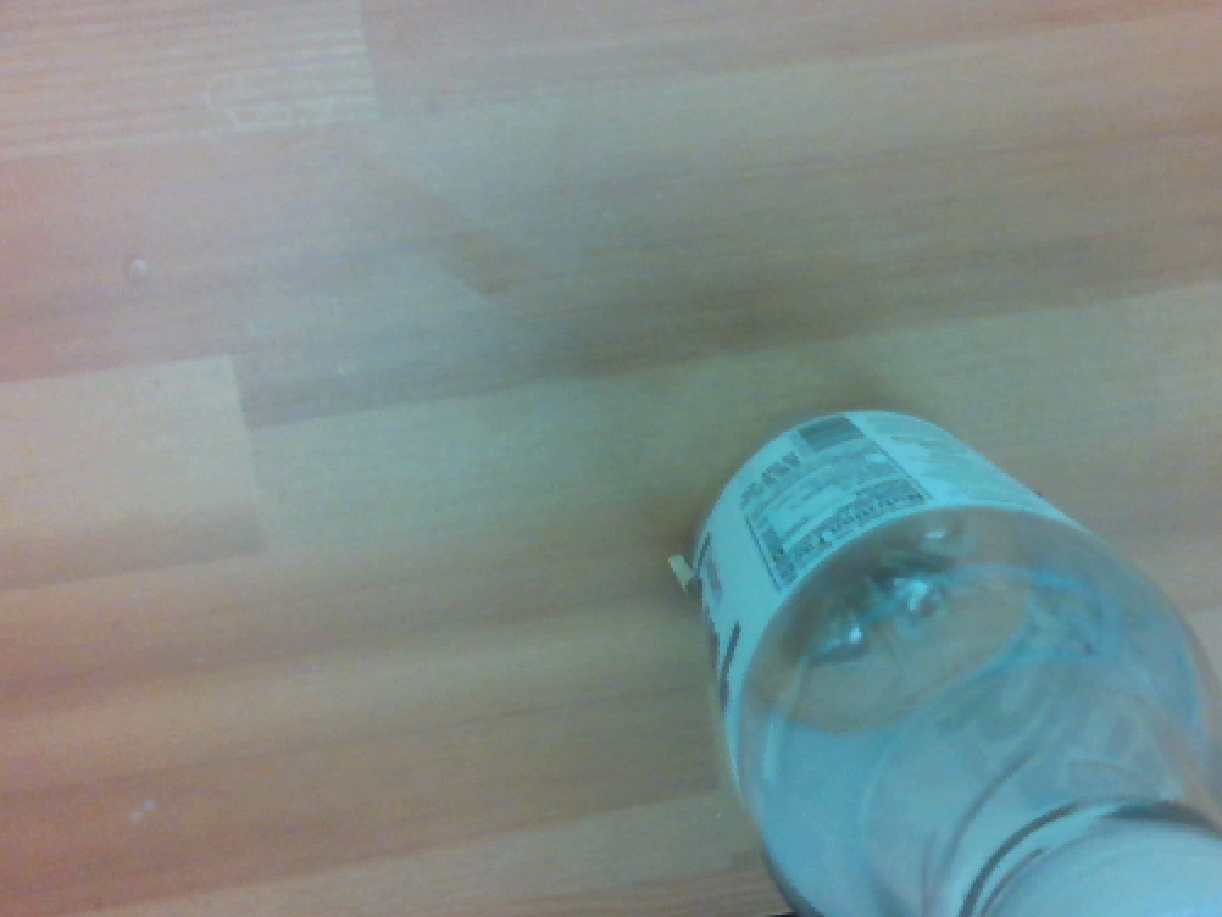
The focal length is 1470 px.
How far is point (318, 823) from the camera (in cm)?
31.2
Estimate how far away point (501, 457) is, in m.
0.306
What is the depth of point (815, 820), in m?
0.179
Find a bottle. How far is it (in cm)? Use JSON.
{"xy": [962, 693], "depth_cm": 17.3}
